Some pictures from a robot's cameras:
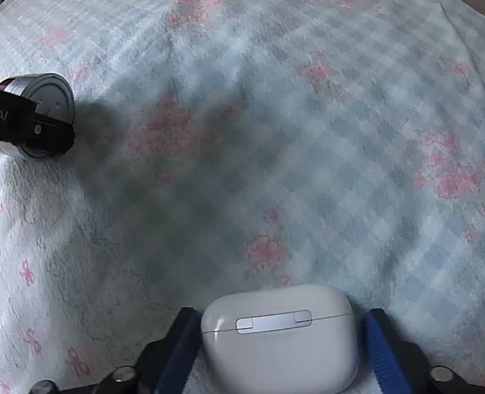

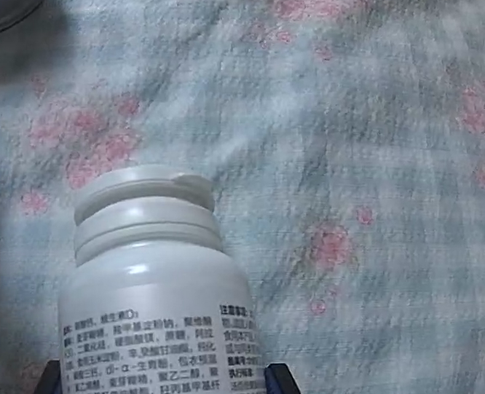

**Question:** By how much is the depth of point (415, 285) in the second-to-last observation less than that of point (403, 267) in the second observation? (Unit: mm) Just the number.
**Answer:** 38

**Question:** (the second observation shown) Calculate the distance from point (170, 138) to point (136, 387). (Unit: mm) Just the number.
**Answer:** 88

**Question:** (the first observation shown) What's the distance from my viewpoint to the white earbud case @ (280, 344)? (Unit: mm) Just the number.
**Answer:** 91

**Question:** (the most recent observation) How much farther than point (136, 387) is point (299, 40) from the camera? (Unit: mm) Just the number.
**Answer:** 87

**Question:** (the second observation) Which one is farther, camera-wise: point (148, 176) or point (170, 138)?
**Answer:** point (170, 138)

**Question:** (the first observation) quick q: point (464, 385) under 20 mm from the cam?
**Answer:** no

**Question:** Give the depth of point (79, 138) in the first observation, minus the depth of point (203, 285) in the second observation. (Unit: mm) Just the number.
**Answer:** 69

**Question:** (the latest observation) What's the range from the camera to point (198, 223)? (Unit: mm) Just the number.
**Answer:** 103

